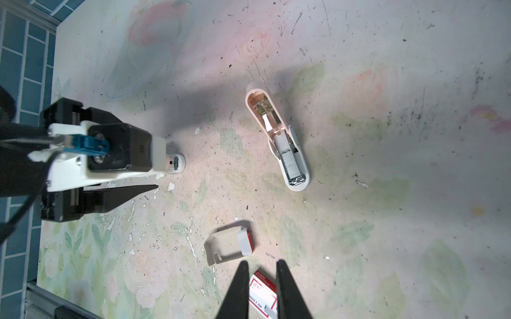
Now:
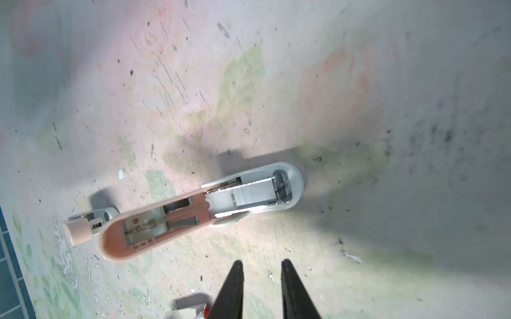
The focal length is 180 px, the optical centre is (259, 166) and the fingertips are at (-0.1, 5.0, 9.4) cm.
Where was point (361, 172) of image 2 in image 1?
[373, 133]
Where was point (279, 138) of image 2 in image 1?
[326, 112]
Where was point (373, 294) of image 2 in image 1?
[373, 208]
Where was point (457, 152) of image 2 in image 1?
[423, 124]
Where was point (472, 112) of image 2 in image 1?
[430, 105]
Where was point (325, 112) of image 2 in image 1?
[356, 100]
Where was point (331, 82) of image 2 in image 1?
[361, 85]
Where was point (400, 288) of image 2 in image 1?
[389, 203]
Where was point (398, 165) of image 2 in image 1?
[393, 130]
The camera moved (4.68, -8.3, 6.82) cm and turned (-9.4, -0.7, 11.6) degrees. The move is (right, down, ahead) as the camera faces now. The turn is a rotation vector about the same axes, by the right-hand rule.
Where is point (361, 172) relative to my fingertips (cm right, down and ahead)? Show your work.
Match in image 1: (373, 133)
Lens distortion: small
With the camera's turn undone = (373, 133) rotated by (9.4, 0.7, -11.6) degrees = (370, 77)
Parallax in y = 77 - 172 = -95 px
Pixels from centre = 77 - 166 = -89 px
Depth = (focal length × move down - pixels from centre × move ahead) / parallax = (180 × (-8.3) - (-89) × 6.82) / (-95) = (-1494 - (-606.98)) / (-95) = -887.02 / (-95) = 9.3 cm
Right of the camera = (x - centre x) × depth / focal length = (361 - 259) × 9.3 / 180 = 5.3 cm
Down from the camera = (y - centre y) × depth / focal length = (172 - 166) × 9.3 / 180 = 0.3 cm
Offset = (right, down, depth) - fingertips = (5.3, 0.3, 9.3) - (-0.1, 5.0, 9.4) = (5.4, -4.7, -0.1) cm
Would the fingertips close on that exact spot? no
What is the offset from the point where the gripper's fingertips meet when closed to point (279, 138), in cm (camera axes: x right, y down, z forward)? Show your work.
Match in image 1: (326, 112)
Lens distortion: small
With the camera's turn undone = (326, 112) rotated by (9.4, 0.7, -11.6) degrees = (317, 64)
Parallax in y = 64 - 138 = -74 px
Pixels from centre = 64 - 166 = -102 px
Depth = (focal length × move down - pixels from centre × move ahead) / parallax = (180 × (-8.3) - (-102) × 6.82) / (-74) = (-1494 - (-695.64)) / (-74) = -798.36 / (-74) = 10.8 cm
Right of the camera ≈ 1.2 cm
Down from the camera ≈ -1.5 cm
Offset = (right, down, depth) - fingertips = (1.2, -1.5, 10.8) - (-0.1, 5.0, 9.4) = (1.3, -6.5, 1.4) cm
Would the fingertips close on that exact spot? no
